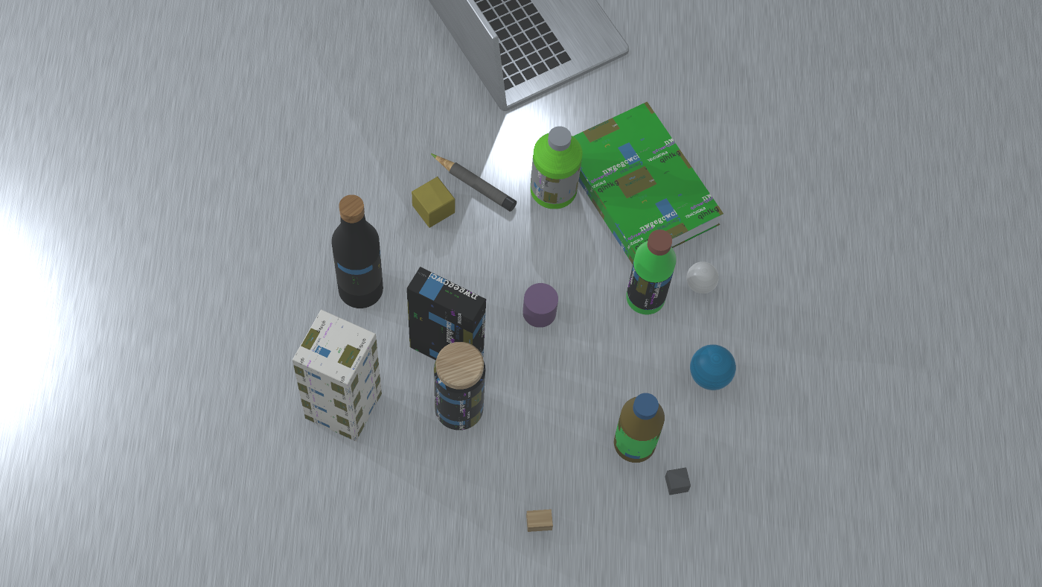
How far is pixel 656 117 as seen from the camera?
89.16 inches

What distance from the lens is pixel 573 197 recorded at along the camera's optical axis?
87.80 inches

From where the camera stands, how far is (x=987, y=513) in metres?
2.069

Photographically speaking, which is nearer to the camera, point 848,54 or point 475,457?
point 475,457

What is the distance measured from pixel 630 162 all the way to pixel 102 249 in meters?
0.725

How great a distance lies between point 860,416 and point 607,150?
0.496 meters

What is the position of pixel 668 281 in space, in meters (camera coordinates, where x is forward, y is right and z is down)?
(2.097, 0.191, -0.016)

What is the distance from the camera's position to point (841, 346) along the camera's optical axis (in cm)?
216.2

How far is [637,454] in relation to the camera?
80.79 inches

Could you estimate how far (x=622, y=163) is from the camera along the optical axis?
7.318 feet

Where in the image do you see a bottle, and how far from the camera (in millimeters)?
(651, 273), 2063 millimeters

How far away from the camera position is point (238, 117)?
2.276 metres

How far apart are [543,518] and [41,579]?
62.0cm

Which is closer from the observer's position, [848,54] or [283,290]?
[283,290]

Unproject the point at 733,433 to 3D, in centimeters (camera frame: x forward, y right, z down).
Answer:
(210.2, 27.5, 18.2)

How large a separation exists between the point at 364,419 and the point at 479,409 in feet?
0.488

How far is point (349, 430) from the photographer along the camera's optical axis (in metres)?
2.050

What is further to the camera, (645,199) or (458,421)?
(645,199)
